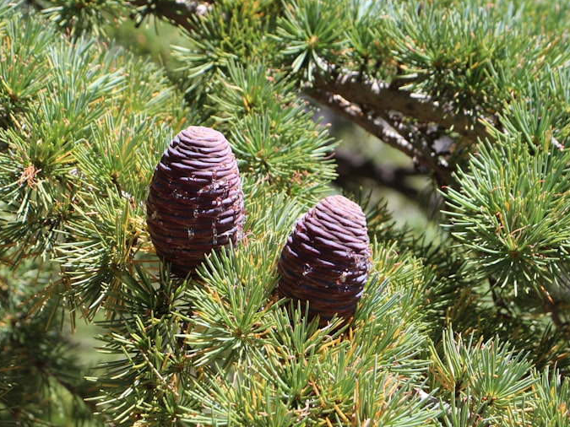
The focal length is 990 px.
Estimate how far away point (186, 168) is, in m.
0.506
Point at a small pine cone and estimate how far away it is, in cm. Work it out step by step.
Pixel: (195, 199)
Endpoints: (181, 275), (205, 127)
Size in pixels = √((205 − 181)² + (275 − 127)²) = 150 px
Real size ≈ 7.8 cm
Distance from the camera = focal length × real size / size in pixels = 990 × 7.8 / 150 = 51.5 cm
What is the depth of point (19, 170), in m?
0.557
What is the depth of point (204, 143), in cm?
50.8
